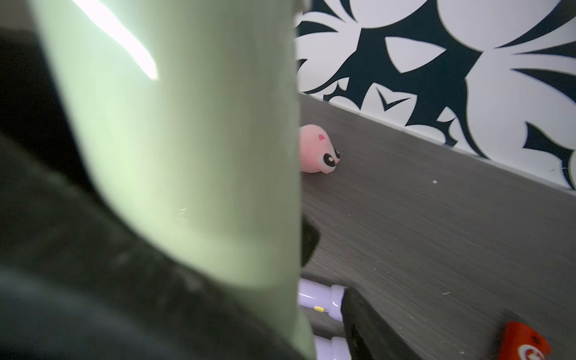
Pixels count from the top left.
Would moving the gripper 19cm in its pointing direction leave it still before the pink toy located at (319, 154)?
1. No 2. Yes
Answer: 2
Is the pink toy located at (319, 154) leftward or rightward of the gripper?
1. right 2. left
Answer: 1
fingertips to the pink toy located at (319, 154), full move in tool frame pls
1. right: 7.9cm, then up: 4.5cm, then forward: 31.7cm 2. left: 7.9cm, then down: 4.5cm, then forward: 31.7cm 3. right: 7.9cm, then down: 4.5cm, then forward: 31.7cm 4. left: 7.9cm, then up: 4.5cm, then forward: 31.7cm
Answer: 3
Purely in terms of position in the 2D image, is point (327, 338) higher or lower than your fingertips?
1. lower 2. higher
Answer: 1
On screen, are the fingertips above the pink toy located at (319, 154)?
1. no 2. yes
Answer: 1
